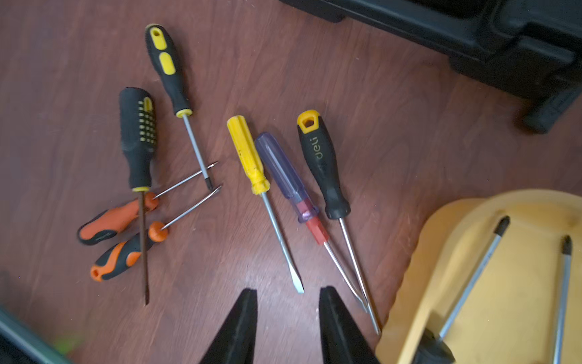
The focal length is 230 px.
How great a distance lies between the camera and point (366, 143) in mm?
200

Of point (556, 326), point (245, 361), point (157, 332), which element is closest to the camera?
point (245, 361)

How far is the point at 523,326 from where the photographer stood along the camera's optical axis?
17.8 centimetres

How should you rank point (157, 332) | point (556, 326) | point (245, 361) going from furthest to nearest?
point (157, 332) > point (556, 326) > point (245, 361)

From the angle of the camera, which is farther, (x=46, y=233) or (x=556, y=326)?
(x=46, y=233)

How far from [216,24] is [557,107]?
0.949 ft

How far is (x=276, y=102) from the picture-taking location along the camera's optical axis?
0.21 meters

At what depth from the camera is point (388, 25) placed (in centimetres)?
16.8

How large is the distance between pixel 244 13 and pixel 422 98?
7.13 inches

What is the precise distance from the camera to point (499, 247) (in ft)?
0.59

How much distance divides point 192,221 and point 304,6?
0.705 feet

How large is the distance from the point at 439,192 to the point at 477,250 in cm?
4.9

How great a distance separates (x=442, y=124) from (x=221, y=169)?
20.1cm

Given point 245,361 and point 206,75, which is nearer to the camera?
point 245,361

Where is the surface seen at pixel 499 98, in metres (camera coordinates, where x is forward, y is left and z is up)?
(0.182, -0.170, 0.064)

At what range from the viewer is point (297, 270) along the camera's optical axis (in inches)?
8.38

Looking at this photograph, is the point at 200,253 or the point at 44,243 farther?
the point at 44,243

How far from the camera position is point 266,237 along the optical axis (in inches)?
8.55

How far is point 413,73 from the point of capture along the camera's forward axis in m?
0.19

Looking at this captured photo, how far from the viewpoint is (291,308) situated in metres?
0.21

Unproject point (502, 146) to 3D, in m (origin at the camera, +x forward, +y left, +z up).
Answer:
(0.183, -0.172, 0.027)

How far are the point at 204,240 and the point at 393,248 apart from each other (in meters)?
0.18

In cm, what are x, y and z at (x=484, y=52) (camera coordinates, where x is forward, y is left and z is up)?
(14.6, -12.7, 8.0)
